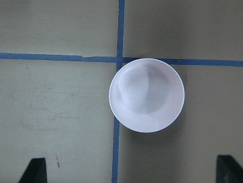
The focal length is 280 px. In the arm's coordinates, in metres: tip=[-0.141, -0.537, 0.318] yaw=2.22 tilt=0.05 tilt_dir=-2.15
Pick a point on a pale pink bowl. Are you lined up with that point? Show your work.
Pale pink bowl: at (146, 95)
Where the gripper would land: (119, 84)
Error right in the picture ≈ 0.045 m
Error up in the picture ≈ -0.022 m
Picture right, in the arm's axes = (cos(yaw), sin(yaw)) = (cos(2.22), sin(2.22)) = (-0.605, 0.797)
Picture up, in the arm's axes = (-sin(yaw), cos(yaw)) = (-0.797, -0.605)
Move = error right × picture right + error up × picture up = 0.045 × (-0.605, 0.797) + (-0.022) × (-0.797, -0.605) = (-0.010, 0.049) m
Target = tip + move = (-0.141, -0.537) + (-0.010, 0.049) = (-0.151, -0.488) m
Distance to move = √((-0.010)² + 0.049²) = 0.050 m
Lined up (within 0.02 m)? 0.050 ≥ 0.02, so no
